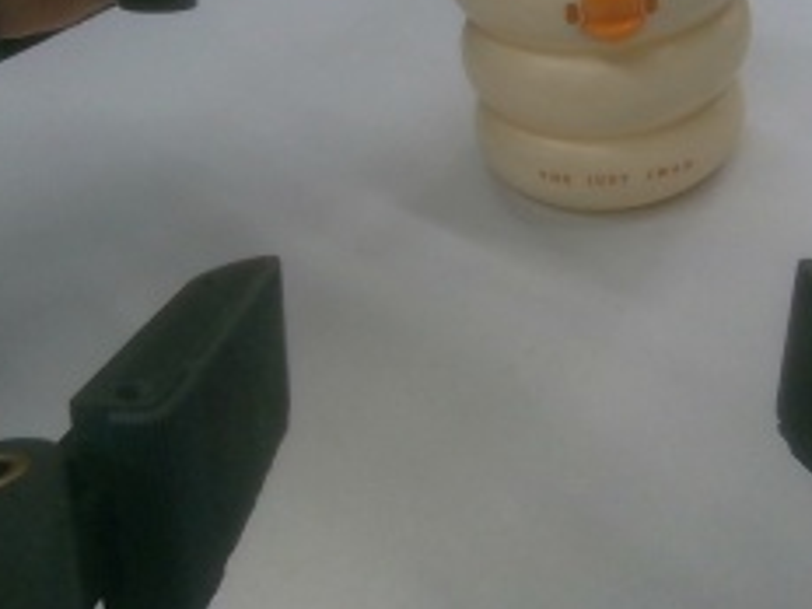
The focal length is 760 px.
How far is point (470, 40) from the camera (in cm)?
26.9
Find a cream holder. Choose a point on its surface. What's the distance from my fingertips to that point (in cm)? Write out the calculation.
Where the fingertips would meet: pixel (524, 296), depth ≈ 11.2 cm
Cream holder: pixel (610, 92), depth ≈ 24.7 cm
Forward = object depth − fingertip depth = 24.7 − 11.2 = 13.5 cm
Right of the fingertips ≈ 3.9 cm
Down from the fingertips ≈ -5.8 cm
Total distance = √(forward² + right² + down²) = √(13.5² + 3.9² + (-5.8)²) = 15.2 cm
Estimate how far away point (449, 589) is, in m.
0.19
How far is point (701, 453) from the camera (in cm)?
20.8
